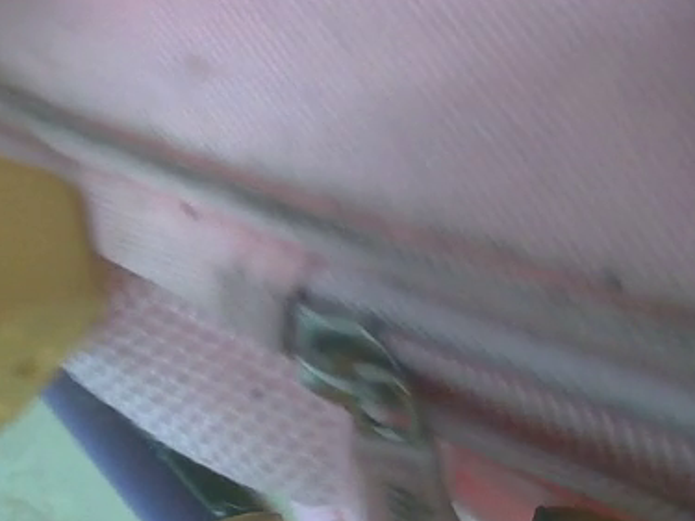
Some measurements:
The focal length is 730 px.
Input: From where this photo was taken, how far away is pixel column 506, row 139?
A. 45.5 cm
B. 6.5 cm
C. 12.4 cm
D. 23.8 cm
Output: B
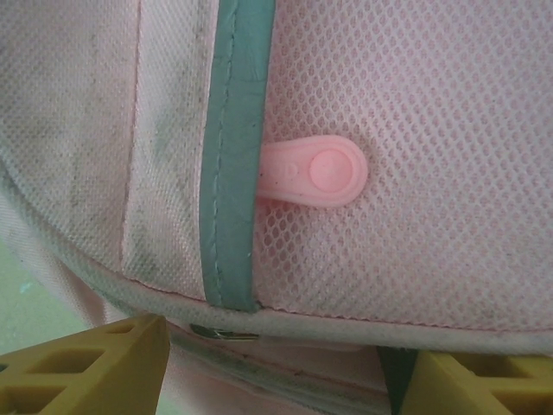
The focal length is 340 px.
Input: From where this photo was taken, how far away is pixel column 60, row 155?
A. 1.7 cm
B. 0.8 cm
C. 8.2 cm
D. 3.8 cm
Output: C
